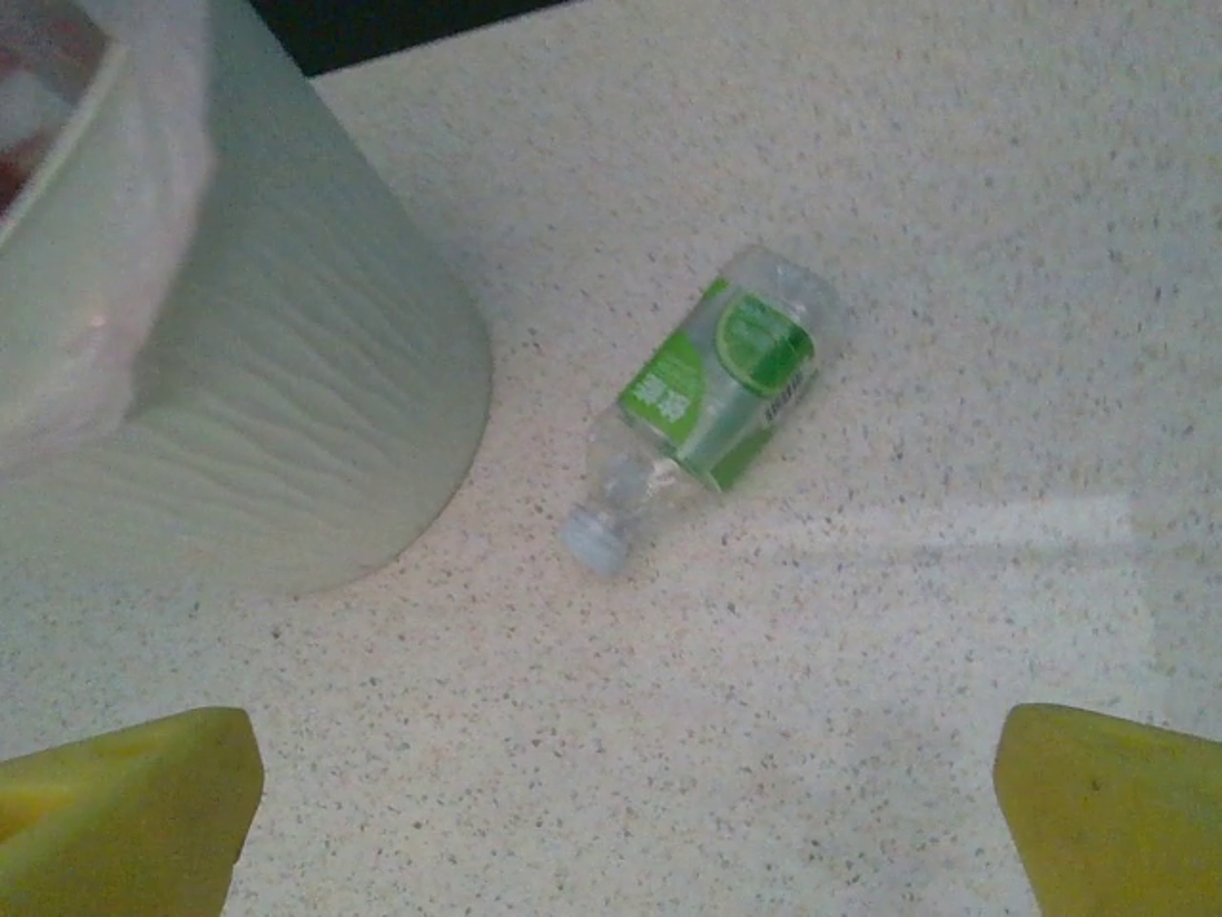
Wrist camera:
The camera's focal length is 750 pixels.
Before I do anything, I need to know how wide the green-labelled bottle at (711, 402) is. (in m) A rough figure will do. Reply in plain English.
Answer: The breadth of the green-labelled bottle at (711, 402) is about 0.06 m.
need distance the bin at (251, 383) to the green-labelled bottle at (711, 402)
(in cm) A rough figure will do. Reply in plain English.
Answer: The distance separating the bin at (251, 383) and the green-labelled bottle at (711, 402) is roughly 17 cm.
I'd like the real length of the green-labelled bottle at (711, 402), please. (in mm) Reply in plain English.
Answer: The true length of the green-labelled bottle at (711, 402), not its pixel size, is 159 mm.
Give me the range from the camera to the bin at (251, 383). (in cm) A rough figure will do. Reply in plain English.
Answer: The estimated depth of the bin at (251, 383) from the camera is 25 cm.
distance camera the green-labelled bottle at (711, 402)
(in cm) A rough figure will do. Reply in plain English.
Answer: The green-labelled bottle at (711, 402) has a depth from the camera of 31 cm.
